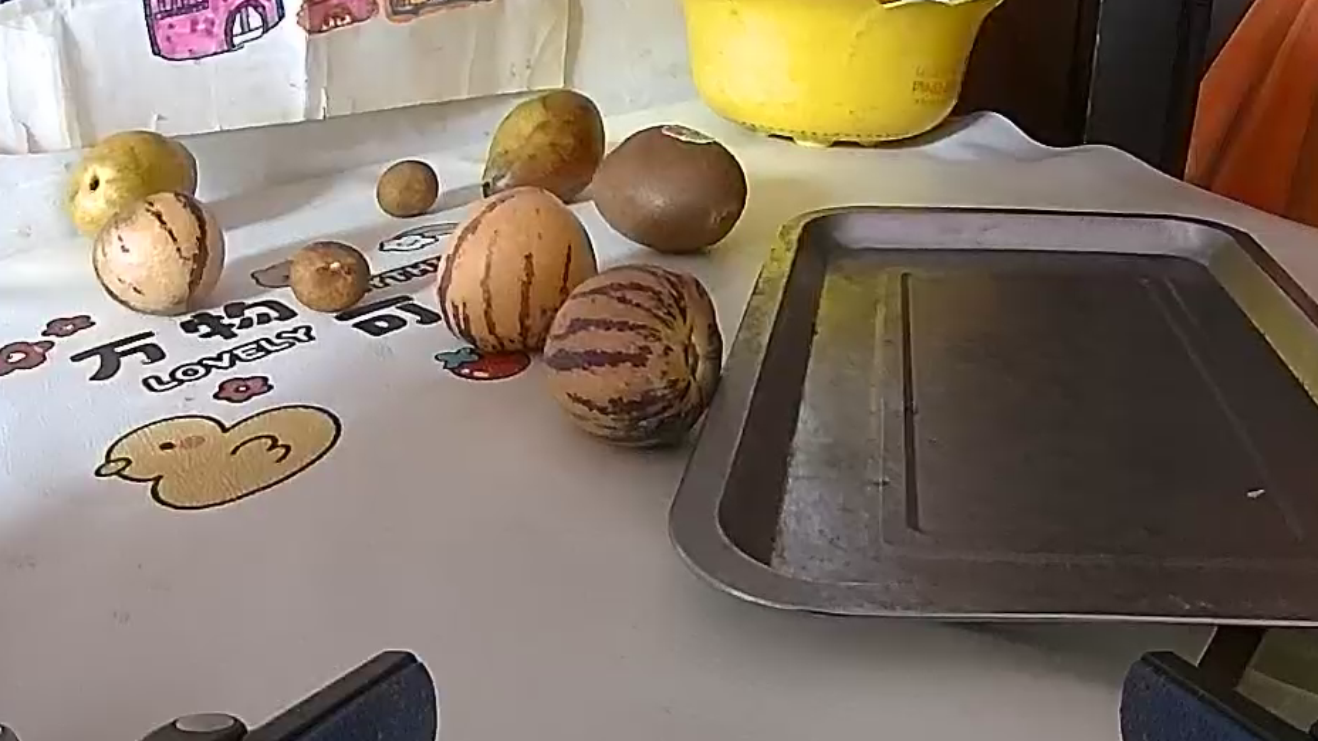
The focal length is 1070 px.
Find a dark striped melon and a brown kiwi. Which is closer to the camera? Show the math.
Dark striped melon: at (634, 355), depth ~ 26.3 cm
Brown kiwi: at (669, 189), depth ~ 41.7 cm
Compare the depths: 26.3 < 41.7
Closer to the camera: dark striped melon
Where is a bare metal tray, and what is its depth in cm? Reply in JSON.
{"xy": [1050, 579], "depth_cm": 22.5}
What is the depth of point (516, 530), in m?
0.247
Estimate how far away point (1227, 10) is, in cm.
83.0
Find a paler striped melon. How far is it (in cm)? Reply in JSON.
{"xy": [516, 270], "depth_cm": 31.7}
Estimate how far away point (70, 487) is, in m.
0.241
